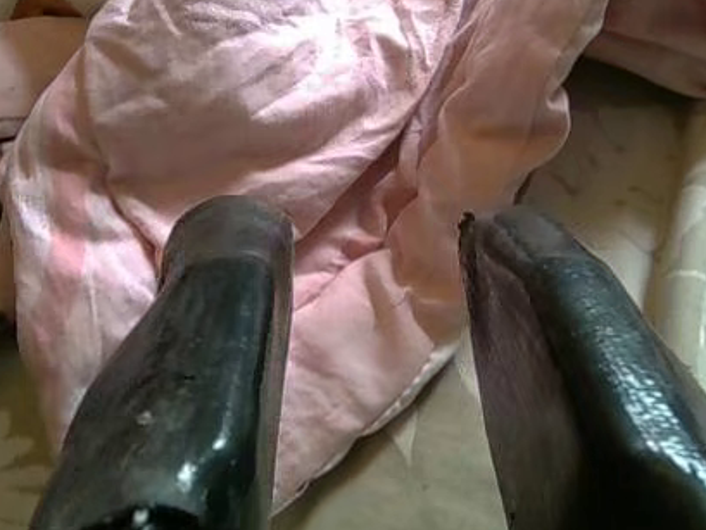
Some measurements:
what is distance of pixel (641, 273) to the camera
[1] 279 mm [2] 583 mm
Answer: [1]
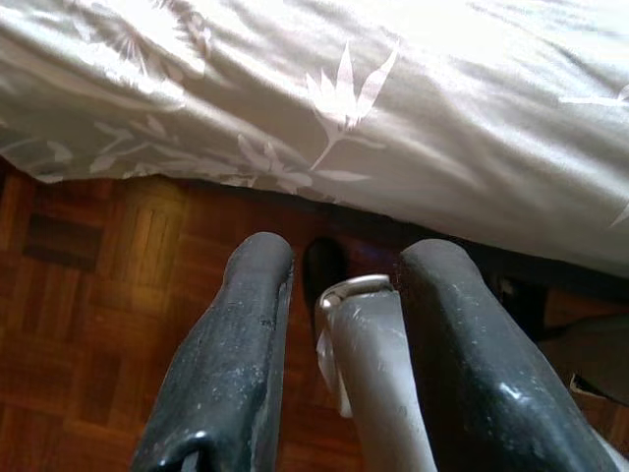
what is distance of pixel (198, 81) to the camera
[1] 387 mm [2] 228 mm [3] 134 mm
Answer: [2]
